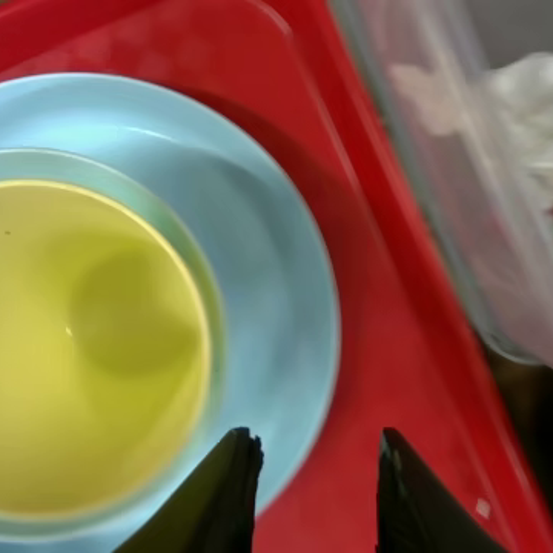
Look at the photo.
Operator: Robot, is the plate at pixel <108, 117> under 3 inches from your finger tips? Write 1 for yes and 0 for no.
Robot: 0
